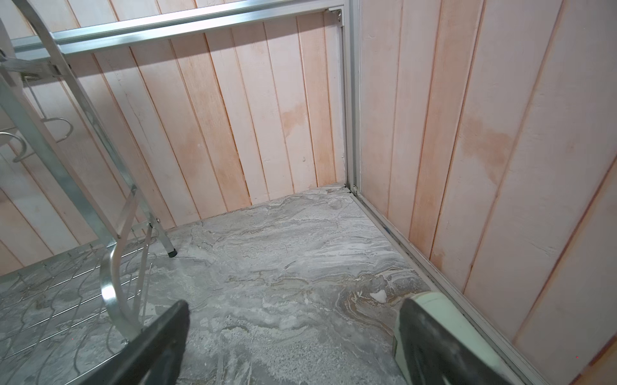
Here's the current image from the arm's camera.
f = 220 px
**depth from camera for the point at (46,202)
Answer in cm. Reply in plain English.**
In camera coordinates, the point at (46,202) has a depth of 48.5 cm.

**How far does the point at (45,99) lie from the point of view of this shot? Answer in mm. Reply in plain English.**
The point at (45,99) has a depth from the camera of 411 mm.

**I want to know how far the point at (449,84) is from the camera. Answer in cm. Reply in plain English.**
The z-distance from the camera to the point at (449,84) is 27.8 cm.

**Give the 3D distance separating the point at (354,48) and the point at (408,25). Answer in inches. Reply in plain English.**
The segment joining the point at (354,48) and the point at (408,25) has a length of 5.5 in.

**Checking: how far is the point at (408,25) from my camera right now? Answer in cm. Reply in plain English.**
The point at (408,25) sits 31.9 cm from the camera.

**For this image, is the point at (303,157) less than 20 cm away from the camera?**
no

